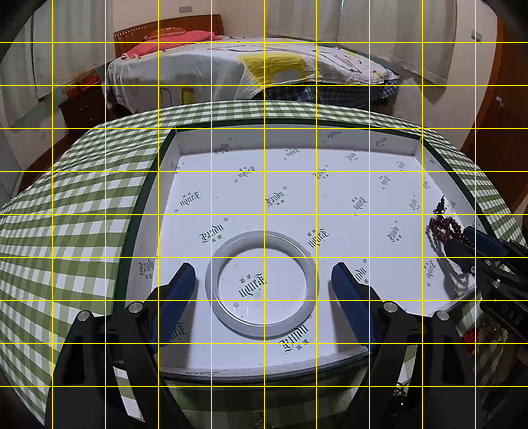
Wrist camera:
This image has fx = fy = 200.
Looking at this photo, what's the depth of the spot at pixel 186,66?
Roughly 43.5 cm
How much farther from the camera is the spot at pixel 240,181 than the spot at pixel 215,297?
Roughly 7.1 cm
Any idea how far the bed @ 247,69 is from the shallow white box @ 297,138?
Roughly 25.8 cm
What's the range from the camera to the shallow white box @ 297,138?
Roughly 21.2 cm
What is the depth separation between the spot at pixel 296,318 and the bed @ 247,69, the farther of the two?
Roughly 23.7 cm
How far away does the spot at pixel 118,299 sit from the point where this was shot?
Roughly 7.8 cm
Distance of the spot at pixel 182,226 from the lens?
Roughly 14.6 cm
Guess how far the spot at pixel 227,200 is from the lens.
Roughly 16.5 cm
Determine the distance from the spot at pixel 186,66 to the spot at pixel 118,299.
Roughly 59.8 cm
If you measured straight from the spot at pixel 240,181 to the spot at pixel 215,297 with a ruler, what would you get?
Roughly 10.5 cm
